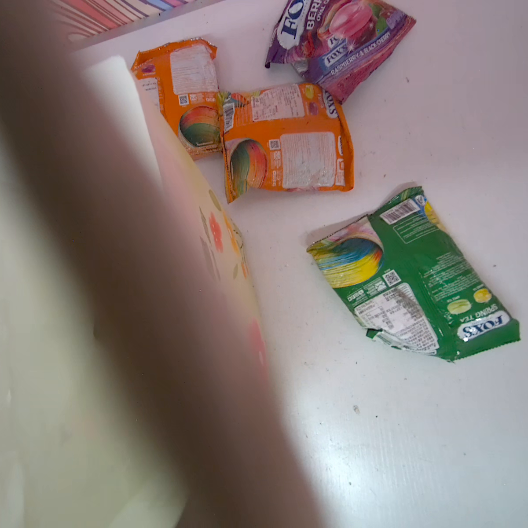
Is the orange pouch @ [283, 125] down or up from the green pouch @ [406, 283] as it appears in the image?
up
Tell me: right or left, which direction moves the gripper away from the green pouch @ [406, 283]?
left
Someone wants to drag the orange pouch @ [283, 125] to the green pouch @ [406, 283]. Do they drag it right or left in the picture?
right
